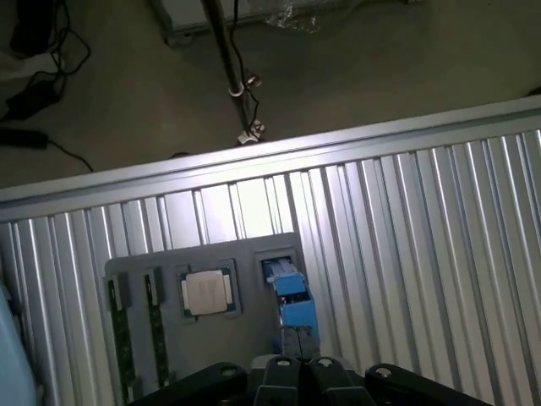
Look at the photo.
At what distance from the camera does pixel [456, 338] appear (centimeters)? 34.9 cm
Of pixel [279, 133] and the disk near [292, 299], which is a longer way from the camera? Pixel [279, 133]
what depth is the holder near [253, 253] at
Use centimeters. 34.8 cm
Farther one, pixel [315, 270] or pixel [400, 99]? Pixel [400, 99]
